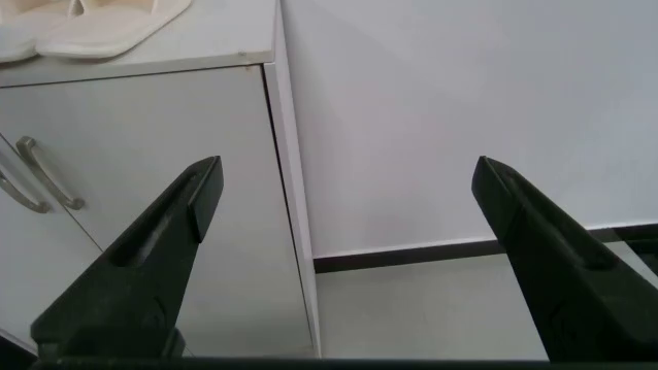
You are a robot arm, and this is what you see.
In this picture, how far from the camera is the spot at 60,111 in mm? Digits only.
292
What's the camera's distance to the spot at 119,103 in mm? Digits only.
288
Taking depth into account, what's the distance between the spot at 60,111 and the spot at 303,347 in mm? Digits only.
566
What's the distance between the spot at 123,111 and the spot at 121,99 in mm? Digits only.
12
